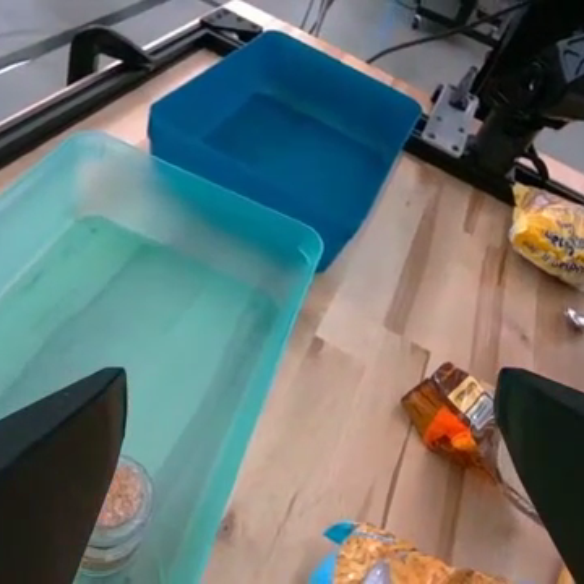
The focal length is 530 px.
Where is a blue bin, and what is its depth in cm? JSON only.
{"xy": [283, 124], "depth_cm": 57.2}
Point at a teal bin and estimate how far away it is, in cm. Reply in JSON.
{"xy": [120, 266], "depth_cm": 37.7}
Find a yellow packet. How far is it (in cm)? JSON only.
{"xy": [560, 236], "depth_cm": 50.9}
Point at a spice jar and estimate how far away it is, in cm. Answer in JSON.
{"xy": [120, 528], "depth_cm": 21.6}
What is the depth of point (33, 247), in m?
0.36
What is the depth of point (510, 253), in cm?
54.0
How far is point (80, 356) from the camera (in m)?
0.32
